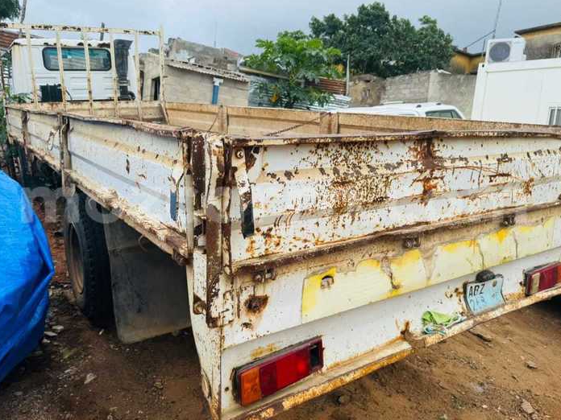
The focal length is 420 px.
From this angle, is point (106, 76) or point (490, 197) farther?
point (106, 76)

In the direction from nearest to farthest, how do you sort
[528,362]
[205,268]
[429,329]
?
1. [205,268]
2. [429,329]
3. [528,362]

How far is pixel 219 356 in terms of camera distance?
1.42 m

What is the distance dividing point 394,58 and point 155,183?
2170 centimetres

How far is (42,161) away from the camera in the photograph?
12.9 ft

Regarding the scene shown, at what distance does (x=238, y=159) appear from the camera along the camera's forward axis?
1.31 meters

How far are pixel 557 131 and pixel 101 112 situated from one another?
4901mm

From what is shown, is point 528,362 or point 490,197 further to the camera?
point 528,362

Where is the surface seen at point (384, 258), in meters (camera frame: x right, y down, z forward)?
(0.43, 0.20, 1.74)

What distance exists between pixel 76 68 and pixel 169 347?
667cm

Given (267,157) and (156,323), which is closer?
(267,157)

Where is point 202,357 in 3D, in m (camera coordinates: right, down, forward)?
(-0.28, 0.53, 1.52)

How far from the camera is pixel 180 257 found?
1.48 meters

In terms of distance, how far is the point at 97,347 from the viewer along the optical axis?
281 centimetres

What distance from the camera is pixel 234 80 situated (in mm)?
12658

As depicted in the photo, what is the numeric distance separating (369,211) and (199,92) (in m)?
11.8

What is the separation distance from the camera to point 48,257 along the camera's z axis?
2495 mm

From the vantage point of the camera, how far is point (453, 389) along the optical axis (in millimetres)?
2578

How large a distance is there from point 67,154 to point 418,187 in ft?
8.04

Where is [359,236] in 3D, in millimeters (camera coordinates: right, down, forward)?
(306, 100, 1632)

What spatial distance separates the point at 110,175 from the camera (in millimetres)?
2233

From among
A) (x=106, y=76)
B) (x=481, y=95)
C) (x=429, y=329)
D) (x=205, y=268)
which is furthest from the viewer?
(x=481, y=95)

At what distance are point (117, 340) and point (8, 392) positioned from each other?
26.9 inches
